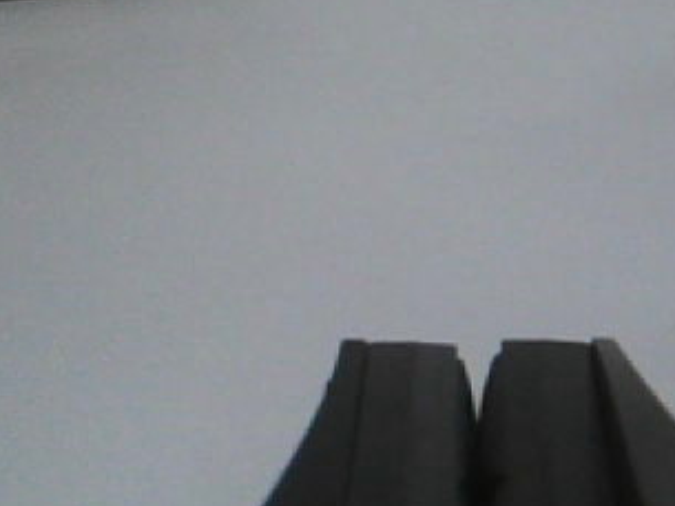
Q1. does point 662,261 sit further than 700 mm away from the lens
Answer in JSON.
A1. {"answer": true}

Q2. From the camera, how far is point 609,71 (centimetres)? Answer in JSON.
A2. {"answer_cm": 194.3}

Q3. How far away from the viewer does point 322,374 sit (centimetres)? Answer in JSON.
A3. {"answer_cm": 140.9}

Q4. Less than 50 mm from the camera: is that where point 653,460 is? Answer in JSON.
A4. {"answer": false}

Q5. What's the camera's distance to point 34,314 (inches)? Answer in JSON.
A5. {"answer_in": 60.2}

